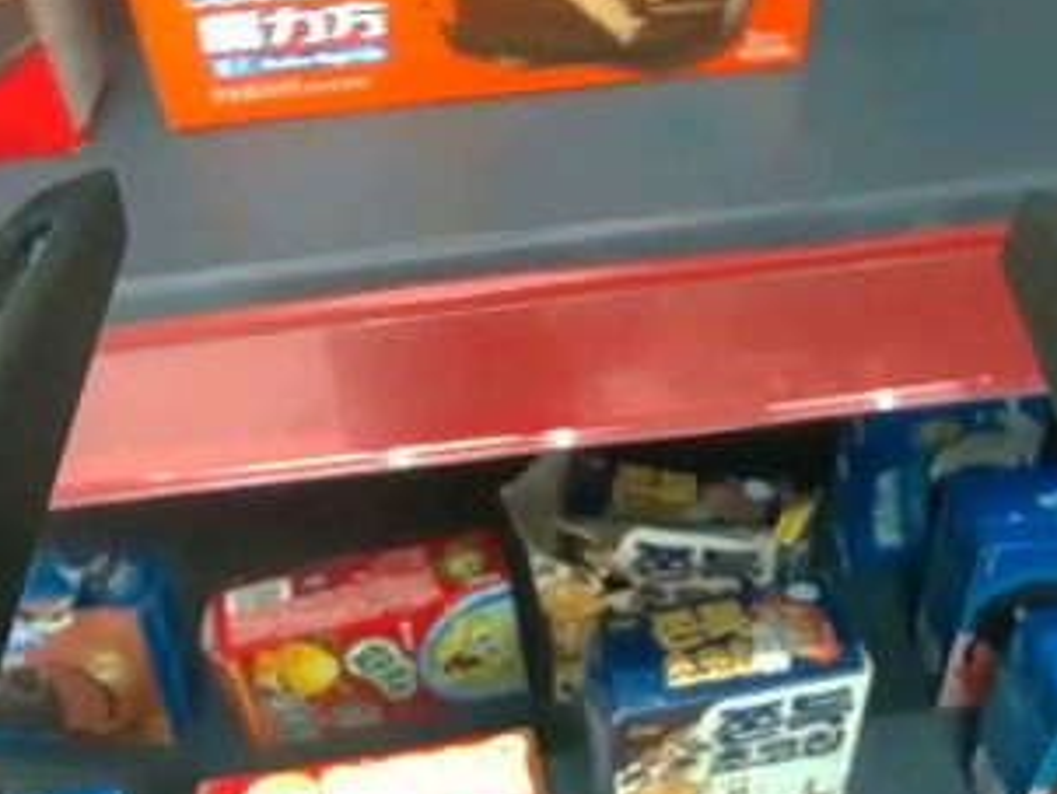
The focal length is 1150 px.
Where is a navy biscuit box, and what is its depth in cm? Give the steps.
Pixel: (726, 673)
Edges: (596, 749), (864, 716)
Size in pixels = sqrt((864 - 596)^2 + (749 - 716)^2) = 270 px
Real size ≈ 11.5 cm
Distance = focal length * real size / size in pixels = 1150 * 11.5 / 270 = 49.0 cm
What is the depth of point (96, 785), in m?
0.610
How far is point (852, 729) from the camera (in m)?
0.488
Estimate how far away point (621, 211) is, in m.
0.272
